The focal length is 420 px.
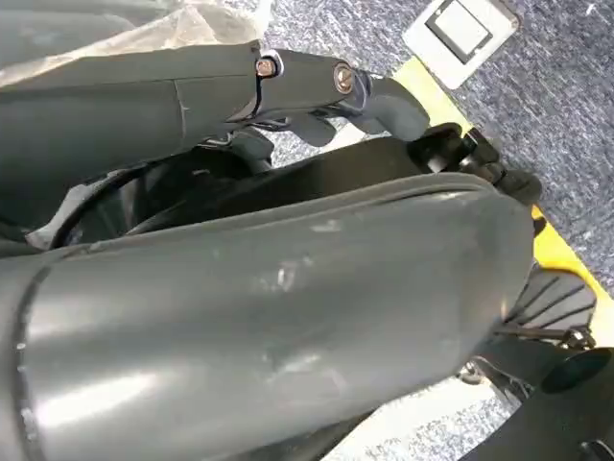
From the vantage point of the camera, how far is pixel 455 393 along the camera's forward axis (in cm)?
42.8

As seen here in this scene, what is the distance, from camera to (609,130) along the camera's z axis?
1.150ft

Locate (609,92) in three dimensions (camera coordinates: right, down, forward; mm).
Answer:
(252, -115, 349)

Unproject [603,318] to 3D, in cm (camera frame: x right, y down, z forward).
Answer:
(25.6, 7.6, 36.0)

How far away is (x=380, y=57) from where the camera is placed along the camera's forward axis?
0.44 meters

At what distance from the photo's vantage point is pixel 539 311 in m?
0.38

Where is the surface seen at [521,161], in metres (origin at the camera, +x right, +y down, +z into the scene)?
(0.197, -0.063, 0.386)

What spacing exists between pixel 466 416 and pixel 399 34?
0.40m

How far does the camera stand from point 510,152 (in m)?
0.39

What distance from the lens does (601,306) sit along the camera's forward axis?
36.1 cm

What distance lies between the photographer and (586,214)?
14.24 inches

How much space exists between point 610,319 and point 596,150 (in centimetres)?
14.5

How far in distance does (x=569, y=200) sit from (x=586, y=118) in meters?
0.07

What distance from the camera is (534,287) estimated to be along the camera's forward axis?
0.38 m

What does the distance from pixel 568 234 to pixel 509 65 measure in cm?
16.3

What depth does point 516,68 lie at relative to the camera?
383mm

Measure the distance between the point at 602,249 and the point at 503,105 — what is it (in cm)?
15.4
